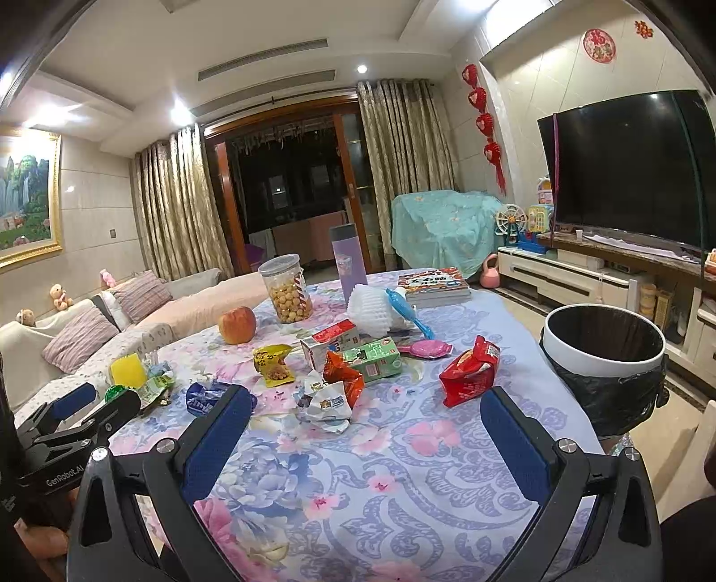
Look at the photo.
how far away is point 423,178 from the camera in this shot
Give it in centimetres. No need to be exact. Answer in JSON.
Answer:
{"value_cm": 271}
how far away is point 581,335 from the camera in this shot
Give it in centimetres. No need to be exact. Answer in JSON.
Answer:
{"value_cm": 36}
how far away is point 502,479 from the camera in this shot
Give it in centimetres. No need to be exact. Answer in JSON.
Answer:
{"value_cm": 18}
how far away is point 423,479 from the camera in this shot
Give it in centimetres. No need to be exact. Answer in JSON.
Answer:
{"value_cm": 20}
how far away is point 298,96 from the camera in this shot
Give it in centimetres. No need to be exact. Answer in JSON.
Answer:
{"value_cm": 229}
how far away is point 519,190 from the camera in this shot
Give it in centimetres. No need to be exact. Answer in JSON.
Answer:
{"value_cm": 183}
